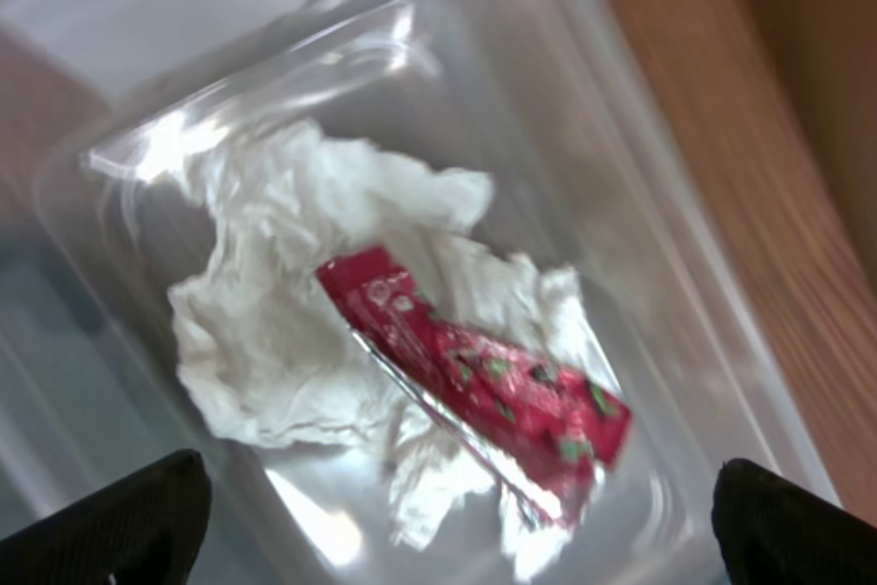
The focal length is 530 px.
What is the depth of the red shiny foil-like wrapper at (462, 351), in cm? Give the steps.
True span ≈ 12.2 cm
Opposite edges: (355, 254), (593, 470)
Apparent span = sqrt((593 - 355)^2 + (470 - 254)^2) = 321 px
Distance = focal length * true span / apparent span = 530 * 12.2 / 321 = 20.1 cm
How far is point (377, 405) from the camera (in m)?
0.225
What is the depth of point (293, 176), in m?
0.206
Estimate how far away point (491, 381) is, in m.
0.207
